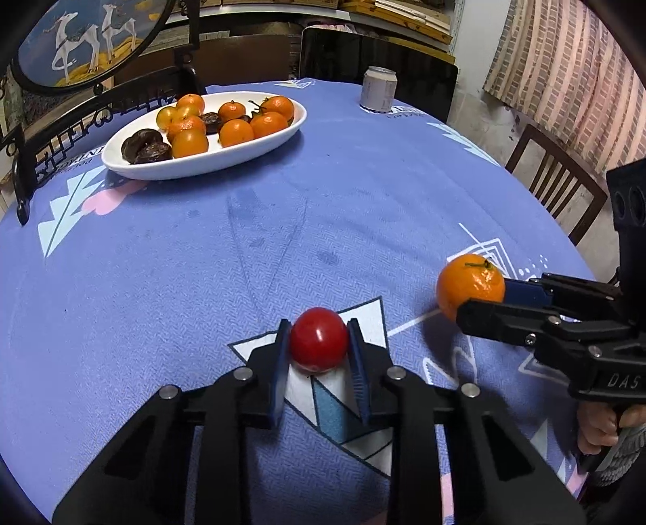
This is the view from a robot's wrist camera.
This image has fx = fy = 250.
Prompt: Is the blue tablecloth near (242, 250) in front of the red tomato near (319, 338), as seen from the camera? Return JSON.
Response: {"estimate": false}

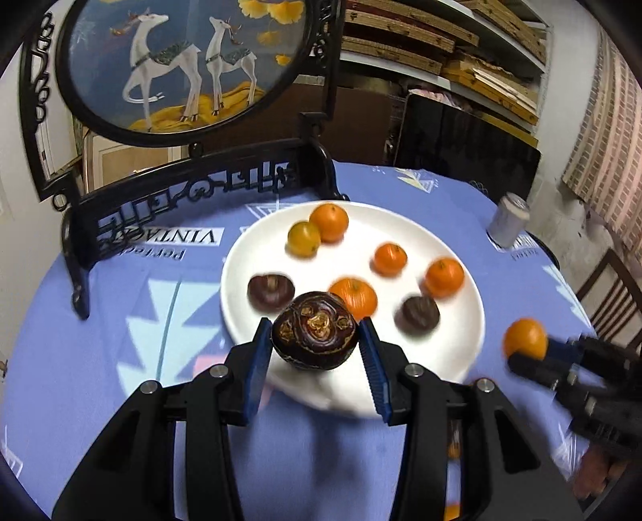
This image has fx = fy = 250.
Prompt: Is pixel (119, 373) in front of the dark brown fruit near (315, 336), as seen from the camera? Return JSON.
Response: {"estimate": false}

